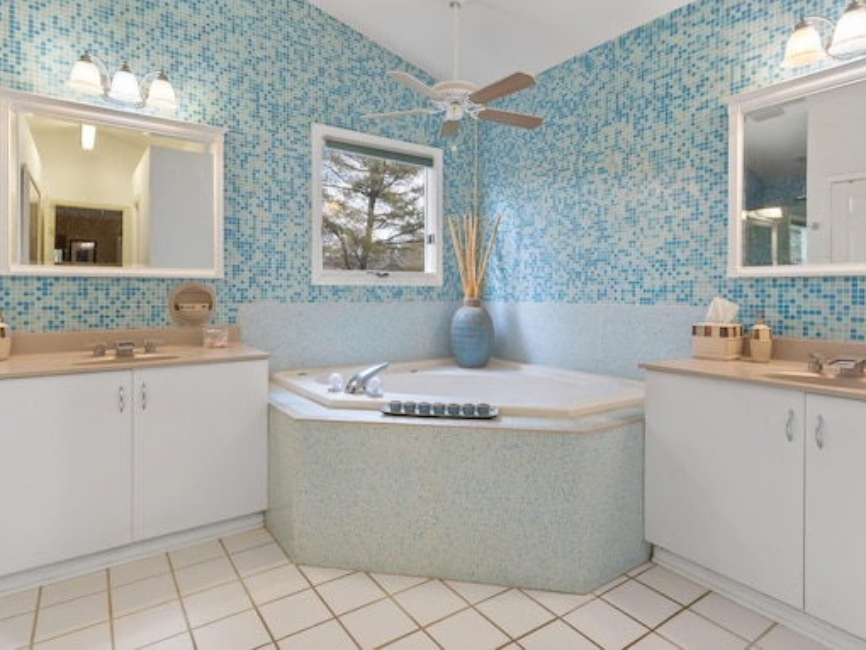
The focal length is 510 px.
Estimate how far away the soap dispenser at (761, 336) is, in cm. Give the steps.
Edge pixels: (761, 310), (760, 362)
True span ≈ 21.3 cm
Span in pixels = √((761 − 760)² + (362 − 310)²) = 52 px
Distance from the camera = focal length × true span / span in pixels = 510 × 21.3 / 52 = 208.9 cm
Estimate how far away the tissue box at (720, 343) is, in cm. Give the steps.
Edge pixels: (691, 340), (743, 340)
True span ≈ 22.0 cm
Span in pixels = 743 − 691 = 52 px
Distance from the camera = focal length × true span / span in pixels = 510 × 22.0 / 52 = 215.8 cm
